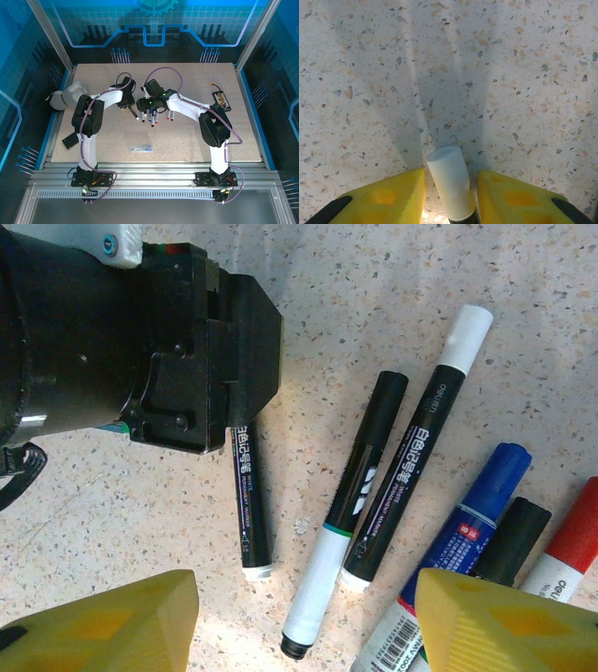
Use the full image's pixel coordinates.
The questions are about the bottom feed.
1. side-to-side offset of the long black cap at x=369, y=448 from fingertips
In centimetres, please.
3.1 centimetres to the right.
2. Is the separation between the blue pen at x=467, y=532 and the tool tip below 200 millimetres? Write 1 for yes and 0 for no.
1
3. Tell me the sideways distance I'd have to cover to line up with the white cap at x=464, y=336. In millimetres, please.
74 millimetres to the right.
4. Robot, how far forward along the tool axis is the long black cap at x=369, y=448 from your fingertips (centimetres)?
8.9 centimetres.
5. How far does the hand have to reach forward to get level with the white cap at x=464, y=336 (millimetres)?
106 millimetres.
